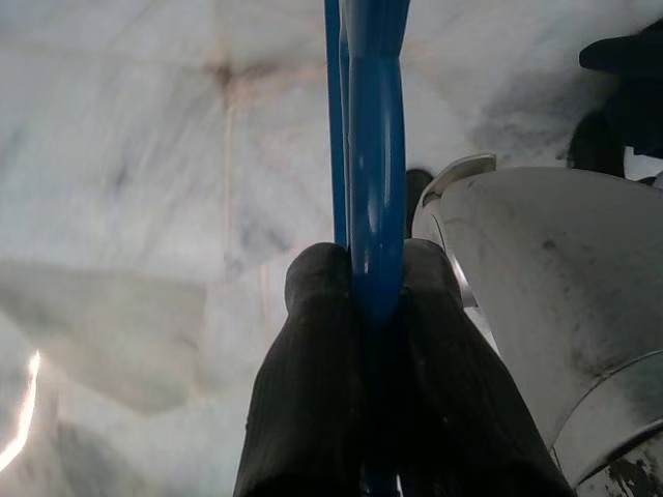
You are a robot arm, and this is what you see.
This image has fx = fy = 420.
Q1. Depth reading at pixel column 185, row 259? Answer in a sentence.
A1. Pixel column 185, row 259 sits about 0.620 m away.

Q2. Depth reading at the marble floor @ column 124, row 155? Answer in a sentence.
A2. The marble floor @ column 124, row 155 sits about 0.583 m away.

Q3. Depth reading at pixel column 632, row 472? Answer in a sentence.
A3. Pixel column 632, row 472 sits about 0.098 m away.

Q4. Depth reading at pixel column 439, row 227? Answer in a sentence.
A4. Pixel column 439, row 227 sits about 0.303 m away.

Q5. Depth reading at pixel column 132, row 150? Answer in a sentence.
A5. Pixel column 132, row 150 sits about 0.581 m away.

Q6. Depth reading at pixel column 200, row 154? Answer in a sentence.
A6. Pixel column 200, row 154 sits about 0.577 m away.

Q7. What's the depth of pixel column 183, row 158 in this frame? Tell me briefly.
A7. Close to 0.581 m.

